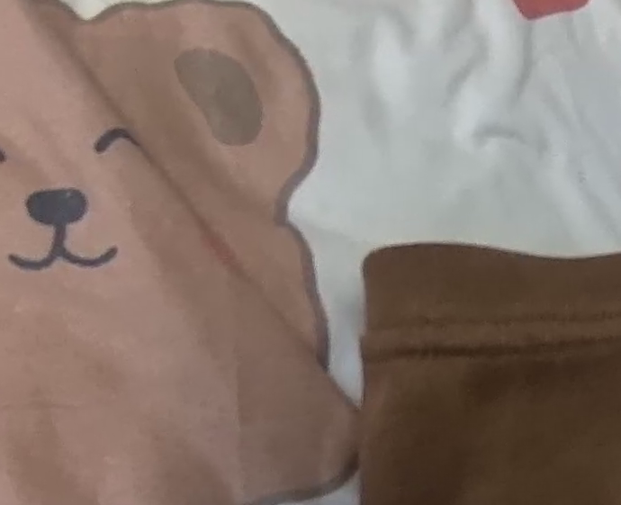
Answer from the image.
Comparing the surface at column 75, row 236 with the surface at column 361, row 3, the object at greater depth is the surface at column 361, row 3.
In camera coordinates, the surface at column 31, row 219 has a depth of 0.166 m.
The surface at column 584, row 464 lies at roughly 0.162 m from the camera.
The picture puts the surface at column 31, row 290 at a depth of 0.161 m.
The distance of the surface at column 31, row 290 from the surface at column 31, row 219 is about 0.019 m.
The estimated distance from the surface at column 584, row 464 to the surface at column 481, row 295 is 0.057 m.
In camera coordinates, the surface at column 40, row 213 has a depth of 0.167 m.
